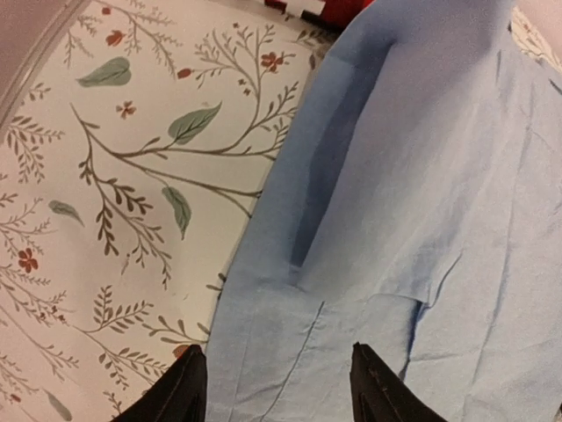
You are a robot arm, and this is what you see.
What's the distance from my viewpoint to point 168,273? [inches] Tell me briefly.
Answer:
The distance between the lens and point 168,273 is 5.7 in.
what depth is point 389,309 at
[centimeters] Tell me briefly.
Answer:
The range from the camera to point 389,309 is 17.3 cm.
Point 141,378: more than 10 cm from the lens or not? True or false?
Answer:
True.
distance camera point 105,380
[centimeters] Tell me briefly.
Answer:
The distance between the lens and point 105,380 is 13.2 cm.
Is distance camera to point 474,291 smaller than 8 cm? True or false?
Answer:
False.
